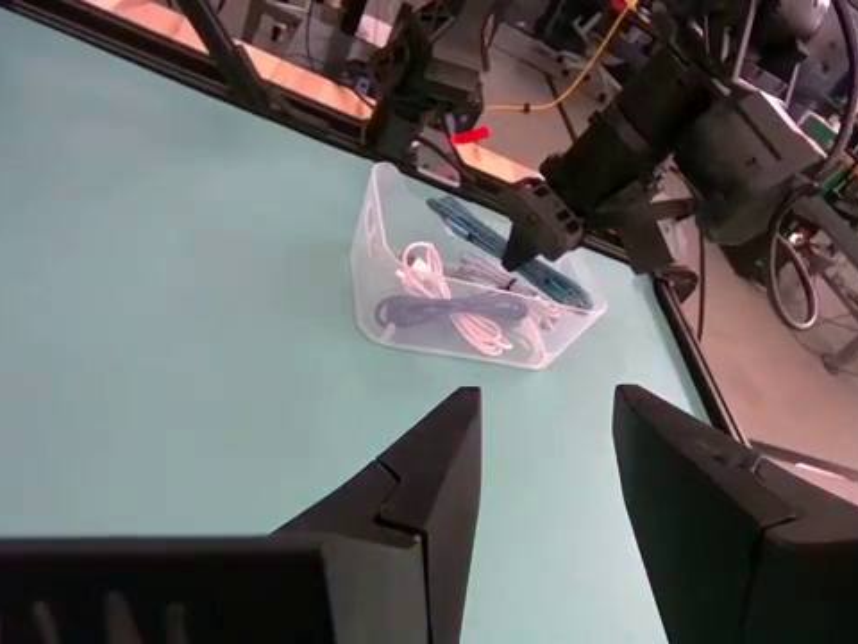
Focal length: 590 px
Input: On which side, left or right, of the fingers is the container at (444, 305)?
Output: Left.
Input: How far does the container lie from the point of view of this shot?
Output: 420 millimeters.
